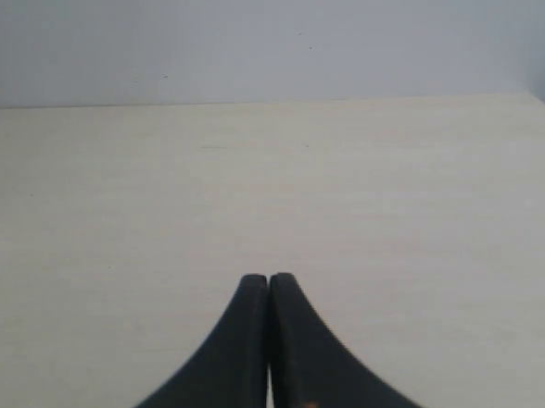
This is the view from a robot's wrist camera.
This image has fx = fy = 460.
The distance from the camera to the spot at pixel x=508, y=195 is 48.1 cm.
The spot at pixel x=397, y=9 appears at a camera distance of 60.3 cm.
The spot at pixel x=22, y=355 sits 32.2 cm from the camera.
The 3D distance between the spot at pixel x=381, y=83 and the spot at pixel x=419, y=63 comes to 5.8 cm.
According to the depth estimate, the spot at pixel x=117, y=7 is 59.5 cm from the camera.
